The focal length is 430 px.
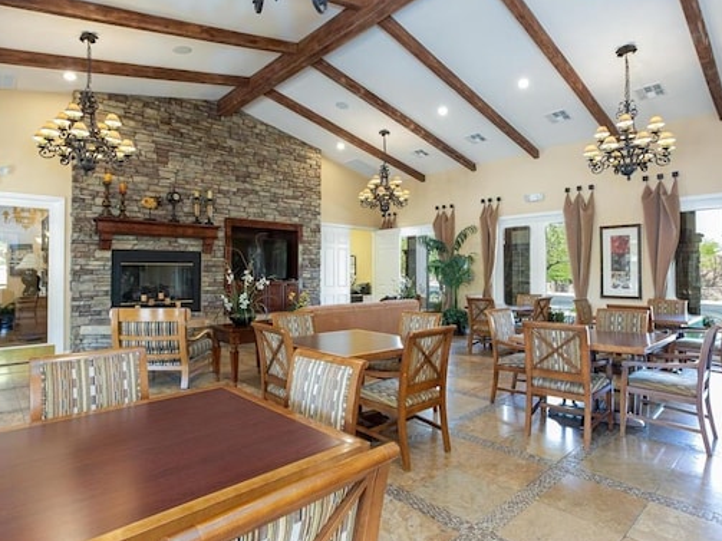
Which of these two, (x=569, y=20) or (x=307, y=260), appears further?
(x=307, y=260)

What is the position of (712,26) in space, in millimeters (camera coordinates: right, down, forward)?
(3725, -2586, 4541)

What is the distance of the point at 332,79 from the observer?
669cm

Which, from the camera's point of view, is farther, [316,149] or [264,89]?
[316,149]

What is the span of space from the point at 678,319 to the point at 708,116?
303 cm

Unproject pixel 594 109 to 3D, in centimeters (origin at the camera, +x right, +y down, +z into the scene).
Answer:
(329, -226, 605)

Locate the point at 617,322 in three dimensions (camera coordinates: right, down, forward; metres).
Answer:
(2.60, 0.52, 4.36)

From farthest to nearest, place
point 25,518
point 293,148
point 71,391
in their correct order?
point 293,148 > point 71,391 > point 25,518

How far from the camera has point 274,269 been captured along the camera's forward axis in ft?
30.6

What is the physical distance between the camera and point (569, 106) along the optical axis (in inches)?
251

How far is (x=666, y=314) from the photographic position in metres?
5.61

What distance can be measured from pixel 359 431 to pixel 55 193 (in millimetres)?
6201

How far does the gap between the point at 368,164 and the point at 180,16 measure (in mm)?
5531

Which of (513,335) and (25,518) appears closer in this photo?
(25,518)

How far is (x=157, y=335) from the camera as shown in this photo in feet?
14.8

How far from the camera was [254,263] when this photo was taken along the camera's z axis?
8971mm

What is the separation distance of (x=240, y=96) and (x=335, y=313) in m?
4.43

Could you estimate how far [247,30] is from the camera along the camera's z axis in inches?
213

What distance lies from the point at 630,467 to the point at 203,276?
692 cm

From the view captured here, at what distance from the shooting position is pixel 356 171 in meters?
10.4

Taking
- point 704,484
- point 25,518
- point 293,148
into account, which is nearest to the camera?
point 25,518

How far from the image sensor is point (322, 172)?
32.3 ft

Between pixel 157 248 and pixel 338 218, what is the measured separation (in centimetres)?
404
